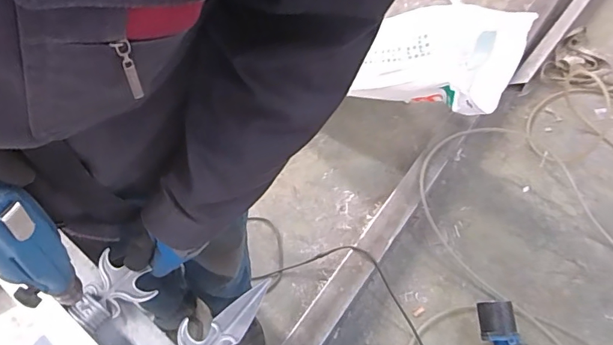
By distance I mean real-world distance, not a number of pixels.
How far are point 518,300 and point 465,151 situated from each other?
47.6 centimetres

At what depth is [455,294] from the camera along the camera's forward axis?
4.101ft

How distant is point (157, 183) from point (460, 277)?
0.997 meters

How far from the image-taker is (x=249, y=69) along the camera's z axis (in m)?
0.359

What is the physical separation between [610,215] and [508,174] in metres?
0.283

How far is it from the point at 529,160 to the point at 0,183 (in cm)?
146.9

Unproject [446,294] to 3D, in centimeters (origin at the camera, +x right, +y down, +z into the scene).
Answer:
(36.9, 32.5, 125.5)

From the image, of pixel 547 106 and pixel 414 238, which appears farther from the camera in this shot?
pixel 547 106

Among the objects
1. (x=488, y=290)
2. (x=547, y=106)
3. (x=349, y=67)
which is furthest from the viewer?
(x=547, y=106)

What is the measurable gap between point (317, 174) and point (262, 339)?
52.5 centimetres

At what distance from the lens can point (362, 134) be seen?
1.566 m

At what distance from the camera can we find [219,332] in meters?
0.478

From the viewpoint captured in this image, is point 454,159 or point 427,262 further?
point 454,159

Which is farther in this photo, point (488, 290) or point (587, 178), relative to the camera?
point (587, 178)

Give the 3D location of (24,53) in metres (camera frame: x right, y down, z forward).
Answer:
(-0.118, -0.050, 0.184)

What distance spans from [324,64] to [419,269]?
1.018m

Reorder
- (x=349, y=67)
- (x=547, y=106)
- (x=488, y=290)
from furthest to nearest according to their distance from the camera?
(x=547, y=106)
(x=488, y=290)
(x=349, y=67)

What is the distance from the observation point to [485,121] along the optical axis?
1.595 meters

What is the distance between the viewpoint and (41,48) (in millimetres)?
185

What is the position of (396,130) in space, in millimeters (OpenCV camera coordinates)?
(295, -139, 1570)

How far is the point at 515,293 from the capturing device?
125.3cm

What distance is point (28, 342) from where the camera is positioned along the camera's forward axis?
1.545 ft

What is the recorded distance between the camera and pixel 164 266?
0.501m
